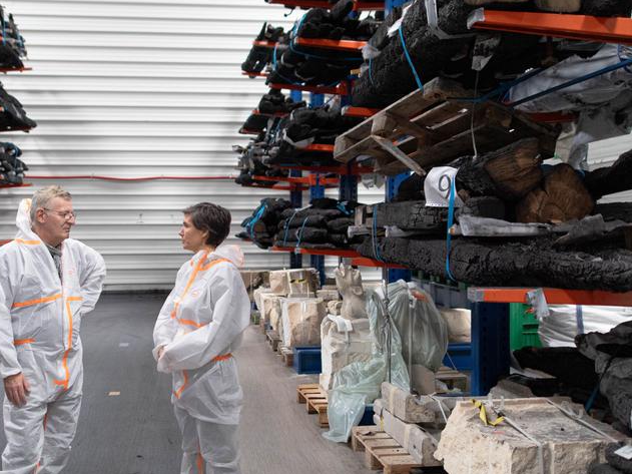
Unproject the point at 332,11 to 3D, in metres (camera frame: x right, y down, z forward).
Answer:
(0.15, -2.21, 6.02)

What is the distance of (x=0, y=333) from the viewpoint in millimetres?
3013

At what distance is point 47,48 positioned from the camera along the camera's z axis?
12.3 m

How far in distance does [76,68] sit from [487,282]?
11.9 m

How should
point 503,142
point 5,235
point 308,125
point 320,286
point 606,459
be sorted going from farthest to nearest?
point 5,235, point 320,286, point 308,125, point 503,142, point 606,459

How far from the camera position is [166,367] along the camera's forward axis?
10.1 feet

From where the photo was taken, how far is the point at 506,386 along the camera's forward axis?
12.6ft

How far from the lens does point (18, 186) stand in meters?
12.1

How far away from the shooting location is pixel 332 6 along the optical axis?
22.1ft

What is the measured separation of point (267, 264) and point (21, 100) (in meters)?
6.22

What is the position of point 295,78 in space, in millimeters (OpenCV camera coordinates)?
(-257, -1929, 7447)

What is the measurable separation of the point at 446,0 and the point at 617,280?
1.30m

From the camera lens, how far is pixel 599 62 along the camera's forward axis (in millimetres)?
3298

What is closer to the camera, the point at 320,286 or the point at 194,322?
the point at 194,322

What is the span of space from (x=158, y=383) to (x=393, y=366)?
9.79 feet

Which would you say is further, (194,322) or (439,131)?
(439,131)

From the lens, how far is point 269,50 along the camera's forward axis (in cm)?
1063

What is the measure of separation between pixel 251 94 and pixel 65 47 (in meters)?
4.00

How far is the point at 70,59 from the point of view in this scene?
40.8 ft

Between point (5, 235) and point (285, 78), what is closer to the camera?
point (285, 78)

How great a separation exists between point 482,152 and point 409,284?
1688 mm

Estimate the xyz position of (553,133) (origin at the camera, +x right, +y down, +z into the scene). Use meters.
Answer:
(1.30, -0.57, 3.48)

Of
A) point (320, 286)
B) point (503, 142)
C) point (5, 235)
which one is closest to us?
point (503, 142)
